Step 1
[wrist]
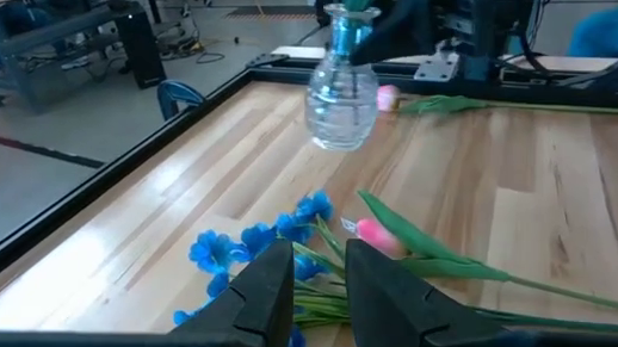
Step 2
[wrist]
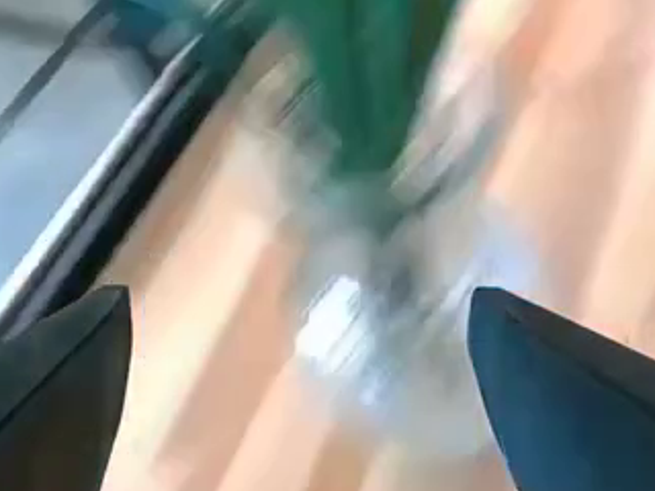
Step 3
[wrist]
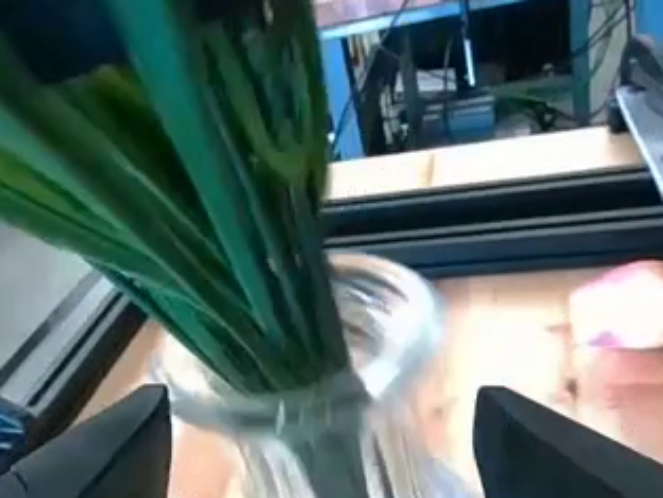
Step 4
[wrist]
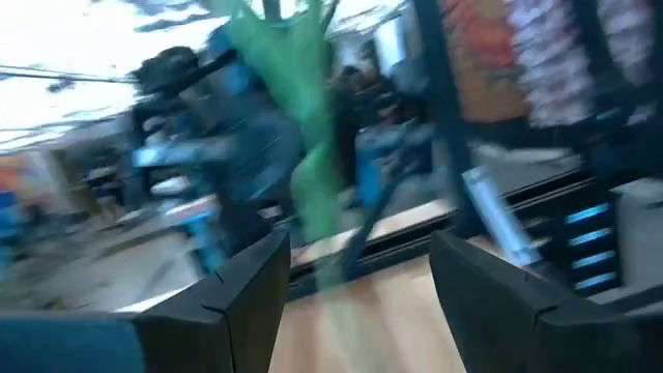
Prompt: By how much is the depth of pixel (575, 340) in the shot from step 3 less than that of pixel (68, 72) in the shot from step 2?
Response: 1540 mm

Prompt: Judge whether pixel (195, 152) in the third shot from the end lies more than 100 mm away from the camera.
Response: Yep

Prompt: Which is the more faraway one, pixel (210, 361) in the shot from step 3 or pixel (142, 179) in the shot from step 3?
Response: Pixel (210, 361) in the shot from step 3

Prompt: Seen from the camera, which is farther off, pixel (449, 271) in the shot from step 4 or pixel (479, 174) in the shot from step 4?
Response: Pixel (479, 174) in the shot from step 4

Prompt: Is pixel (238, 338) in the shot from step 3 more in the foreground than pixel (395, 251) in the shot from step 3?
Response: Yep

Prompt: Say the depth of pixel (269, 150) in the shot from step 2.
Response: 300 mm

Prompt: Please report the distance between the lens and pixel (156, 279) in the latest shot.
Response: 3102 mm

